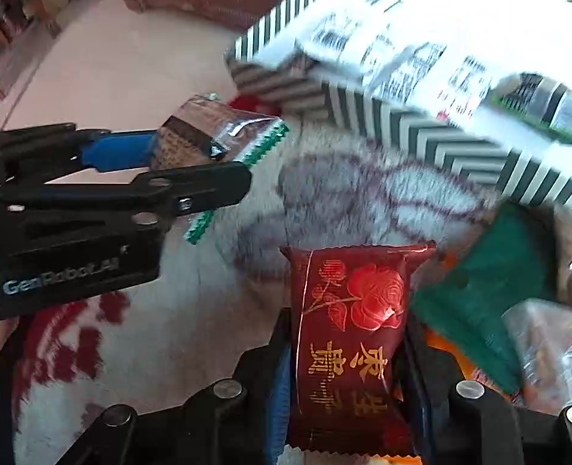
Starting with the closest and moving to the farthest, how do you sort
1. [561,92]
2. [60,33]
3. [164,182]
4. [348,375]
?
[348,375], [164,182], [561,92], [60,33]

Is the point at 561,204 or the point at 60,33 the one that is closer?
the point at 561,204

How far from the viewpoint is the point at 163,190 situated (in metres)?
0.114

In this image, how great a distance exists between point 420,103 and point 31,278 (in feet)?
0.626

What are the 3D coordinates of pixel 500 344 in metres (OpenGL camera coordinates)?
(0.073, -0.040, -0.109)

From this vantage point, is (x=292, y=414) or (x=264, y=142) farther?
(x=264, y=142)

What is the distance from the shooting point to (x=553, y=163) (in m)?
0.165

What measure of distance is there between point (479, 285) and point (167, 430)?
11.5cm

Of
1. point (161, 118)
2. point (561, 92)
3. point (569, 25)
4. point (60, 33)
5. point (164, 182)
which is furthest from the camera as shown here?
point (60, 33)

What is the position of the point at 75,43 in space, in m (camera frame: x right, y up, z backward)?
(-1.046, 0.882, -1.405)

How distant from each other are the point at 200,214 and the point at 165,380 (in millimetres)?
90

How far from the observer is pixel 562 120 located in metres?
0.147

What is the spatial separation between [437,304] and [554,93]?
13.5 cm

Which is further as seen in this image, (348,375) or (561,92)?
(561,92)

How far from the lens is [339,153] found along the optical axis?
20.6 centimetres

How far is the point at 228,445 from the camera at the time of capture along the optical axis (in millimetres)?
65

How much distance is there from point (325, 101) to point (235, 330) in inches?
5.07

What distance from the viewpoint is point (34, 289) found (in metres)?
0.077

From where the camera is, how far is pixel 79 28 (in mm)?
1493

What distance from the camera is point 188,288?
0.643 ft

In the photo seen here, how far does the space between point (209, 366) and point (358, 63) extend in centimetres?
19.0

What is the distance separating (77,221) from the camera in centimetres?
8.4

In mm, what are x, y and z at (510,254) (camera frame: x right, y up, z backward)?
(91, -9, -133)
